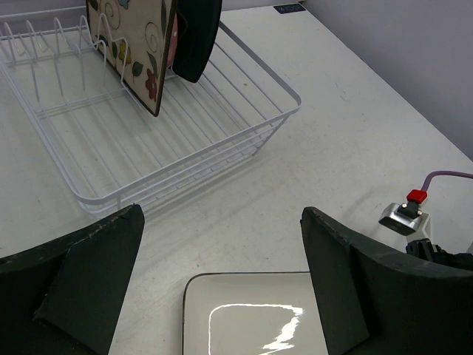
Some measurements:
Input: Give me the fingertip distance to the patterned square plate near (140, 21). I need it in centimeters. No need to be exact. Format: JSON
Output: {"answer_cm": 33}
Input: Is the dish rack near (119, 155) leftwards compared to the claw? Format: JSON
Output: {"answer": true}
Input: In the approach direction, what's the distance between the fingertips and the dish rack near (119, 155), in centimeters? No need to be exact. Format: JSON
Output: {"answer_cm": 20}
